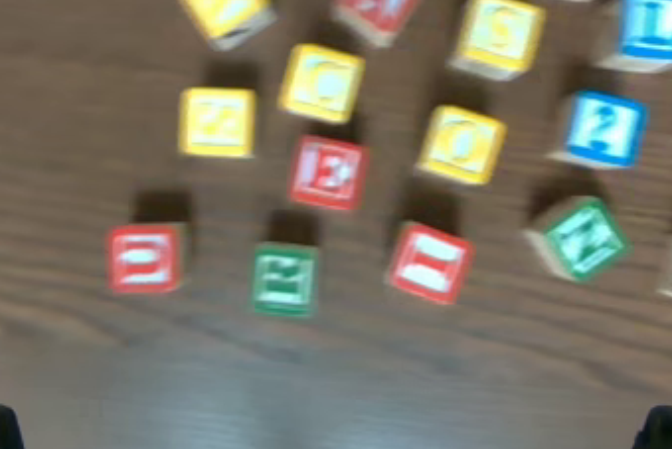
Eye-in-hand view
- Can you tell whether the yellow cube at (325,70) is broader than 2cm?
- yes
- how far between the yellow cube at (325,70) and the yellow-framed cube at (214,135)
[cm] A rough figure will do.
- around 6cm
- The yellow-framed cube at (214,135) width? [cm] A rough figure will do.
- around 3cm
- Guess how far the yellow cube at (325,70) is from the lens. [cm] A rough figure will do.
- around 29cm
